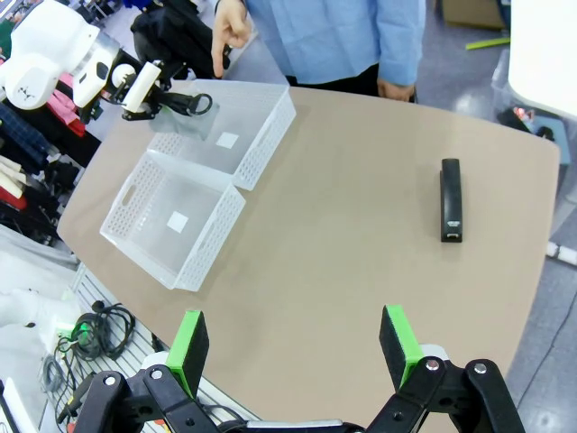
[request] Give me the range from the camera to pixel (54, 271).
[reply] 1.767 meters
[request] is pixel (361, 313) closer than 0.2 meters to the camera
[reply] no
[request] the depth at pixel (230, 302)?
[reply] 0.541 meters
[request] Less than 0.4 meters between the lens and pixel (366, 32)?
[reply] no
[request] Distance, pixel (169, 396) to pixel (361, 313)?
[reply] 0.398 meters
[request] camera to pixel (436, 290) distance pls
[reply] 0.421 meters
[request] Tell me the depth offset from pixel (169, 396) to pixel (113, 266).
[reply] 0.609 meters
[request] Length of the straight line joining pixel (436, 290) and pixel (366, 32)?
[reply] 0.508 meters
